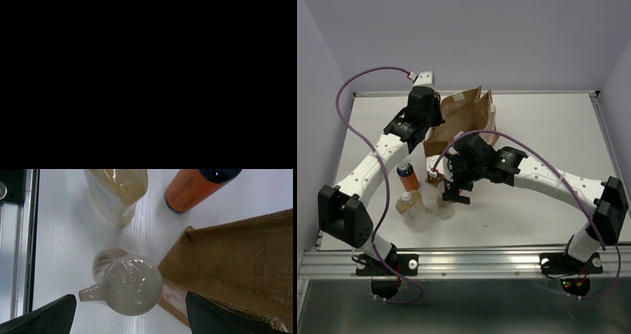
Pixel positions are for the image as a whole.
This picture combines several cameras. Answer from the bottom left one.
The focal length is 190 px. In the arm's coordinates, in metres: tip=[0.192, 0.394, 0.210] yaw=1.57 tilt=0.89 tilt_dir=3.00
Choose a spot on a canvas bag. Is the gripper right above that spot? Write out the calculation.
Canvas bag: pixel (234, 266)
Spot straight below the gripper: (130, 297)
Gap right in the image ≈ 0.115 m
Gap up in the image ≈ 0.024 m
Image right, in the arm's axes = (cos(yaw), sin(yaw)) = (cos(1.57), sin(1.57)) = (0.001, 1.000)
Image up, in the arm's axes = (-sin(yaw), cos(yaw)) = (-1.000, 0.001)
Move = gap right × image right + gap up × image up = 0.115 × (0.001, 1.000) + 0.024 × (-1.000, 0.001) = (-0.024, 0.115) m
New position = tip + move = (0.192, 0.394) + (-0.024, 0.115) = (0.168, 0.509) m
Distance to move = √((-0.024)² + 0.115²) = 0.117 m
Lined up (within 0.02 m)? 0.117 ≥ 0.02, so no
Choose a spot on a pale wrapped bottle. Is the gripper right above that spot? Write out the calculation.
Pale wrapped bottle: pixel (132, 281)
Spot straight below the gripper: (130, 297)
Gap right in the image ≈ 0.002 m
Gap up in the image ≈ 0.012 m
Image right, in the arm's axes = (cos(yaw), sin(yaw)) = (cos(1.57), sin(1.57)) = (0.001, 1.000)
Image up, in the arm's axes = (-sin(yaw), cos(yaw)) = (-1.000, 0.001)
Move = gap right × image right + gap up × image up = 0.002 × (0.001, 1.000) + 0.012 × (-1.000, 0.001) = (-0.012, 0.002) m
New position = tip + move = (0.192, 0.394) + (-0.012, 0.002) = (0.180, 0.396) m
Distance to move = √((-0.012)² + 0.002²) = 0.012 m
Lined up (within 0.02 m)? 0.012 < 0.02, so yes
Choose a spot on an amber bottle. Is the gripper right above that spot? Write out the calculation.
Amber bottle: pixel (114, 180)
Spot straight below the gripper: (130, 297)
Gap right in the image ≈ -0.010 m
Gap up in the image ≈ 0.106 m
Image right, in the arm's axes = (cos(yaw), sin(yaw)) = (cos(1.57), sin(1.57)) = (0.001, 1.000)
Image up, in the arm's axes = (-sin(yaw), cos(yaw)) = (-1.000, 0.001)
Move = gap right × image right + gap up × image up = -0.010 × (0.001, 1.000) + 0.106 × (-1.000, 0.001) = (-0.106, -0.010) m
New position = tip + move = (0.192, 0.394) + (-0.106, -0.010) = (0.086, 0.384) m
Distance to move = √((-0.106)² + (-0.010)²) = 0.106 m
Lined up (within 0.02 m)? 0.106 ≥ 0.02, so no
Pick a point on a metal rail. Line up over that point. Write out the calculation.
Metal rail: pixel (4, 251)
Spot straight below the gripper: (130, 297)
Gap right in the image ≈ -0.178 m
Gap up in the image ≈ 0.056 m
Image right, in the arm's axes = (cos(yaw), sin(yaw)) = (cos(1.57), sin(1.57)) = (0.001, 1.000)
Image up, in the arm's axes = (-sin(yaw), cos(yaw)) = (-1.000, 0.001)
Move = gap right × image right + gap up × image up = -0.178 × (0.001, 1.000) + 0.056 × (-1.000, 0.001) = (-0.056, -0.178) m
New position = tip + move = (0.192, 0.394) + (-0.056, -0.178) = (0.136, 0.216) m
Distance to move = √((-0.056)² + (-0.178)²) = 0.187 m
Lined up before the move (within 0.02 m)? 0.187 ≥ 0.02, so no
